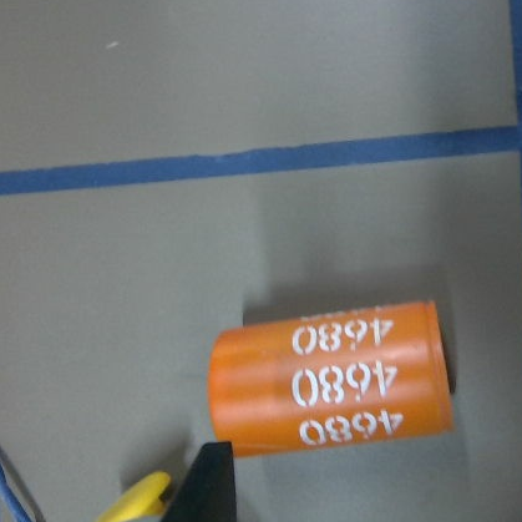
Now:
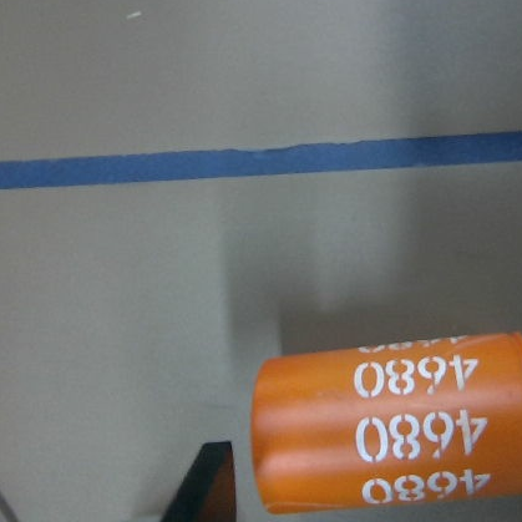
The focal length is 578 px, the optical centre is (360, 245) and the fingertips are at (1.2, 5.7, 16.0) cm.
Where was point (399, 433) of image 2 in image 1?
[327, 381]
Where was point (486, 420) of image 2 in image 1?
[396, 368]
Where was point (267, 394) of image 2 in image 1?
[222, 356]
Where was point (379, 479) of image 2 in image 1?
[312, 420]
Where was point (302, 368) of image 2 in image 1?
[251, 334]
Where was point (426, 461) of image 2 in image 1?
[350, 404]
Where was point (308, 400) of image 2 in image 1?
[255, 359]
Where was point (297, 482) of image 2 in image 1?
[246, 426]
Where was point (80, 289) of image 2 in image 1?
[72, 279]
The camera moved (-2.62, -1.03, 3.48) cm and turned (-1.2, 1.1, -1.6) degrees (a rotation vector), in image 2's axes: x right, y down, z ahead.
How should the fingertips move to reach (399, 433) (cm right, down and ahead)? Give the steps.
In image 1: (327, 381)
Lens distortion: small
Without the rotation = (327, 381) rotated by (1.2, -1.1, 1.6) degrees = (312, 367)
Parallax in x = 312 - 399 = -87 px
Pixels from centre = 312 - 360 = -48 px
Depth = (focal length * move right - pixels from centre * move ahead) / parallax = (578 * (-2.62) - (-48) * 3.48) / (-87) = (-1514.36 - (-167.04)) / (-87) = -1347.32 / (-87) = 15.5 cm
Right of the camera = (x - centre x) * depth / focal length = (399 - 360) * 15.5 / 578 = 1.0 cm
Down from the camera = (y - centre y) * depth / focal length = (433 - 245) * 15.5 / 578 = 5.0 cm
From the fingertips = (right, down, depth) - fingertips = (1.0, 5.0, 15.5) - (1.2, 5.7, 16.0) = (-0.2, -0.7, -0.5) cm
If I closed now, would that point be between the fingertips? yes
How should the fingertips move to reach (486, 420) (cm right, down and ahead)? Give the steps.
In image 1: (396, 368)
Lens distortion: small
Without the rotation = (396, 368) rotated by (1.2, -1.1, 1.6) degrees = (381, 356)
Parallax in x = 381 - 486 = -105 px
Pixels from centre = 381 - 360 = 21 px
Depth = (focal length * move right - pixels from centre * move ahead) / parallax = (578 * (-2.62) - 21 * 3.48) / (-105) = (-1514.36 - 73.08) / (-105) = -1587.44 / (-105) = 15.1 cm
Right of the camera = (x - centre x) * depth / focal length = (486 - 360) * 15.1 / 578 = 3.3 cm
Down from the camera = (y - centre y) * depth / focal length = (420 - 245) * 15.1 / 578 = 4.6 cm
From the fingertips = (right, down, depth) - fingertips = (3.3, 4.6, 15.1) - (1.2, 5.7, 16.0) = (2.1, -1.1, -0.9) cm
If I closed now, would that point be between the fingertips? maybe
